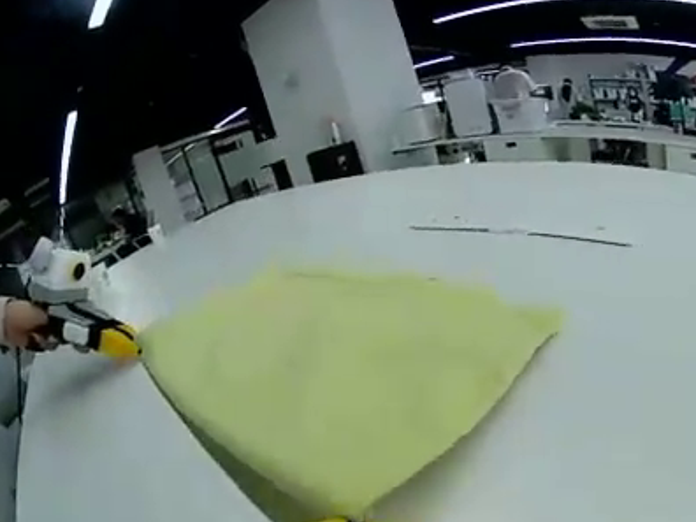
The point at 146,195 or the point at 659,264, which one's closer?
The point at 659,264

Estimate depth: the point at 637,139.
1.65m

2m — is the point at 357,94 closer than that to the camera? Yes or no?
No

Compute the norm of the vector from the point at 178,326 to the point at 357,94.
2.71m

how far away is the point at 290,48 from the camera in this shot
2.75m

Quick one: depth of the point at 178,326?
0.39m

